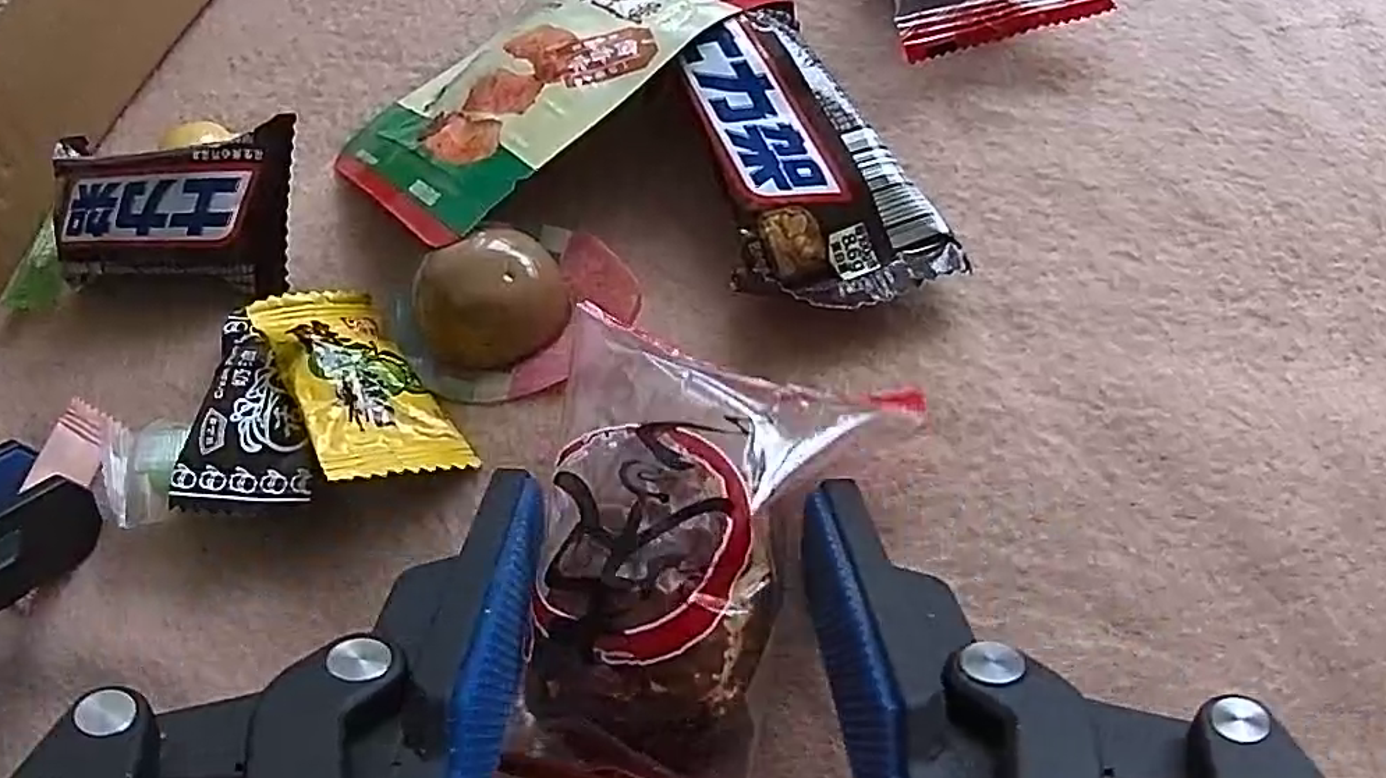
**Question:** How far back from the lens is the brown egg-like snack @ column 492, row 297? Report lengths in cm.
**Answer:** 14.5 cm

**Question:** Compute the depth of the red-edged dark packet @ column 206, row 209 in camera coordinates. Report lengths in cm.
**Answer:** 16.6 cm

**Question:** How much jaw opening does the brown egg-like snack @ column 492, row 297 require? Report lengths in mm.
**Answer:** 28 mm

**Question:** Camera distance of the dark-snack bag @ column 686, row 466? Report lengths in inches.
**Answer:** 4.2 in

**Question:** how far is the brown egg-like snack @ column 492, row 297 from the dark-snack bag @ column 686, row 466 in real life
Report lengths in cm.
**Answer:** 5.4 cm

